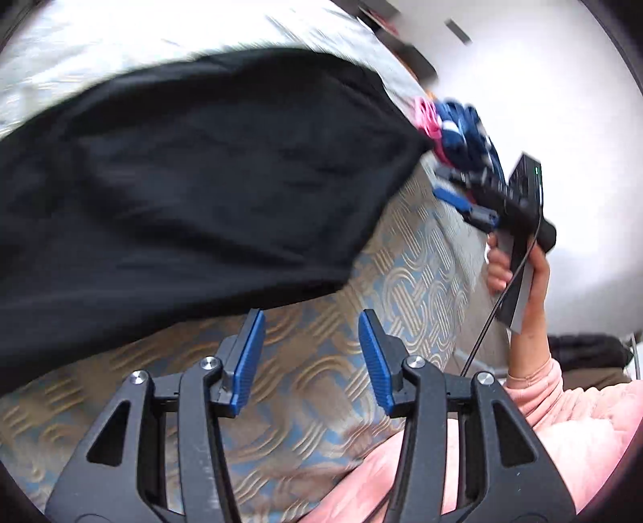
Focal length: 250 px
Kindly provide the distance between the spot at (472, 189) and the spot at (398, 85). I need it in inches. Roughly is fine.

16

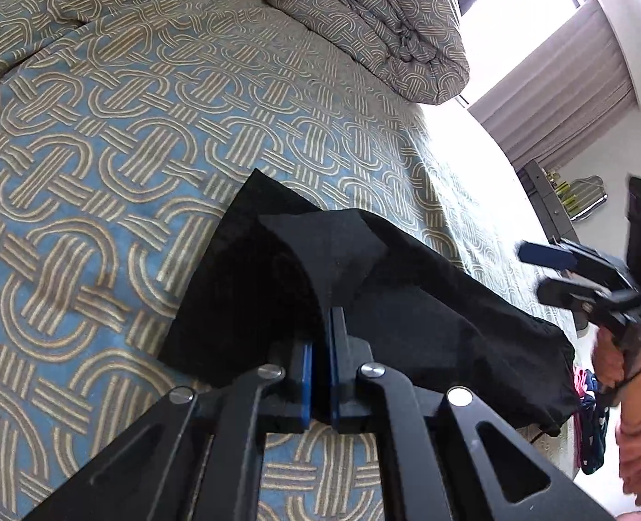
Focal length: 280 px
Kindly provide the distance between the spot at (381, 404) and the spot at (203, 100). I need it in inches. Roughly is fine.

11

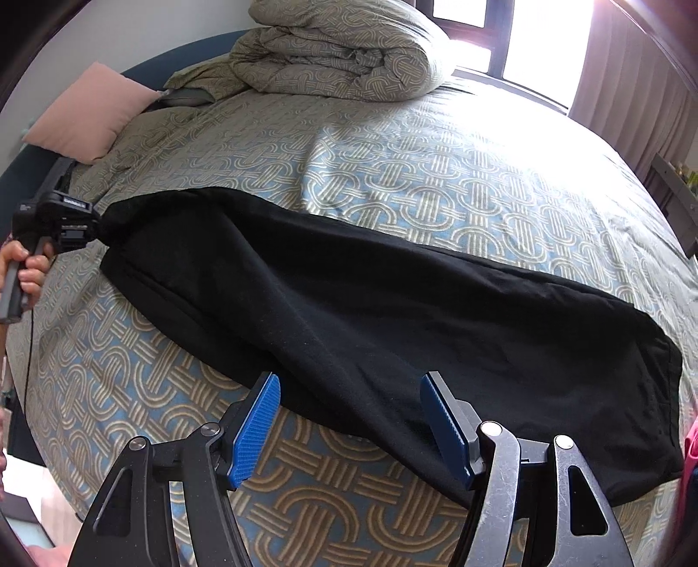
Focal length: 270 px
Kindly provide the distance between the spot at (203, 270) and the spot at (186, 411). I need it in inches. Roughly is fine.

5

